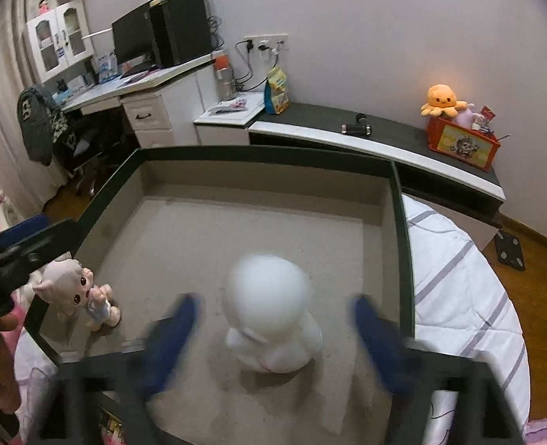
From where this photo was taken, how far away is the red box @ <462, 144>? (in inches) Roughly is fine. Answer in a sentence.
The distance between the lens and the red box @ <462, 144> is 30 in.

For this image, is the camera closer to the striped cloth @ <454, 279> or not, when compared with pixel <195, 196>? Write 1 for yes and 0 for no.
1

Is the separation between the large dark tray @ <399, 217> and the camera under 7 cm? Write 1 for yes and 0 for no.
0

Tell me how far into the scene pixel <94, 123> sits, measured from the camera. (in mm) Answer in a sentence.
In camera coordinates, pixel <94, 123> has a depth of 1328 mm.

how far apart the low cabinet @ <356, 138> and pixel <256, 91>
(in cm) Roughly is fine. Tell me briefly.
Straight-line distance, the low cabinet @ <356, 138> to pixel <256, 91>: 68 cm.

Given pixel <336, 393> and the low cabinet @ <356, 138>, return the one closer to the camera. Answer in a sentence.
Of pixel <336, 393> and the low cabinet @ <356, 138>, the one in front from the camera's view is pixel <336, 393>.

